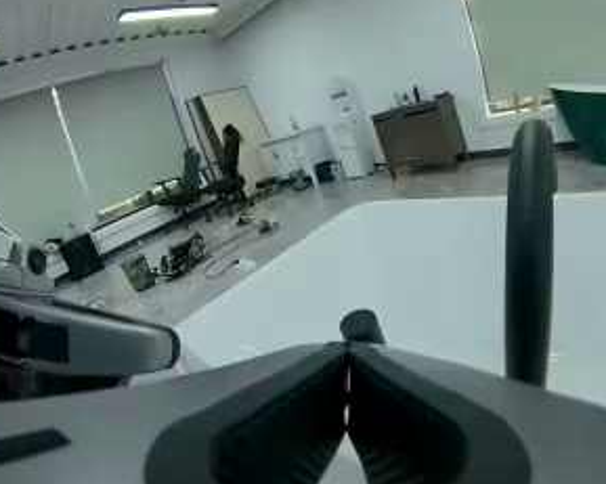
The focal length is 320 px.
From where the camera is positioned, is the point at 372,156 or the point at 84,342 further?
the point at 372,156

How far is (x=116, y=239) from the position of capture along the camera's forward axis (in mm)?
4361

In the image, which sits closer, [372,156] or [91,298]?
[91,298]

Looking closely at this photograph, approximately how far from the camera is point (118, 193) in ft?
14.85

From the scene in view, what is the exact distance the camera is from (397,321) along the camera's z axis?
3.305 ft

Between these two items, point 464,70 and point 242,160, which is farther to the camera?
point 242,160

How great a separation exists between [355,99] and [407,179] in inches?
51.15

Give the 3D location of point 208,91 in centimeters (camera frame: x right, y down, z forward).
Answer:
(-165.2, -247.2, 485.1)

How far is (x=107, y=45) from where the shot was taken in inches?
148.11

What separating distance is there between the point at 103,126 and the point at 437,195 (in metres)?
4.66

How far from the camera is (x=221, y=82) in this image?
4945 millimetres

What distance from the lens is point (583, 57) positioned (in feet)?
6.28

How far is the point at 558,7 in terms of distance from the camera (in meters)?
1.82

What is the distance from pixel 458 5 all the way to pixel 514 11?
1.945 feet

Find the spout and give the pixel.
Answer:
(527, 252)

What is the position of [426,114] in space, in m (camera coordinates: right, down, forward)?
(1.239, -1.268, 2.821)

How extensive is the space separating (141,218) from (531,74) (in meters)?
5.35

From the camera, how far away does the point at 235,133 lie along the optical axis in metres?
3.97
